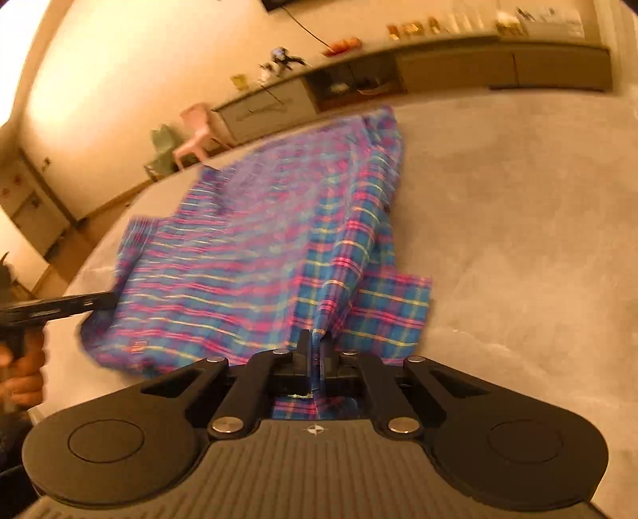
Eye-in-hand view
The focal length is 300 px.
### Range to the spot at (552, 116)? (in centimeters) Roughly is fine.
27

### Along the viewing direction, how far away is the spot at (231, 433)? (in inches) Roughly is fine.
2

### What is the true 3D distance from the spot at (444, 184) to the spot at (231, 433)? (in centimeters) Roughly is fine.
27

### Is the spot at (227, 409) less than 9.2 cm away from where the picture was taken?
Yes.

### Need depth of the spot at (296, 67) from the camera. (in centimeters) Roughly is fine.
142

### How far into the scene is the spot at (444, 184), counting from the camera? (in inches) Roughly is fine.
10

